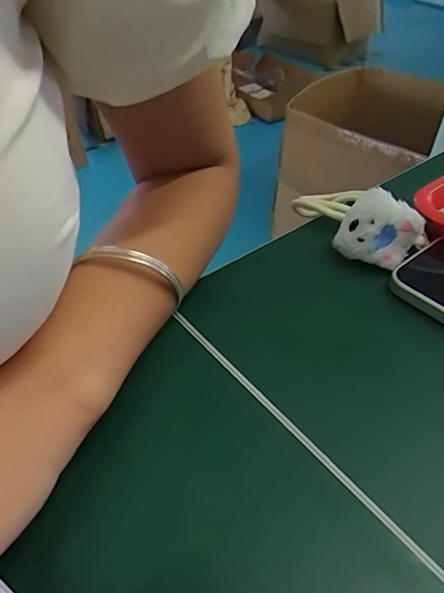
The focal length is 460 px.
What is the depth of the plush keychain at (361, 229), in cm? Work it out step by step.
Edge pixels: (303, 195), (392, 270)
Real size ~ 8.7 cm
Size in the image = sqrt((392 - 303)**2 + (270 - 195)**2) = 116 px
Depth = focal length * real size / size in the image = 460 * 8.7 / 116 = 34.5 cm
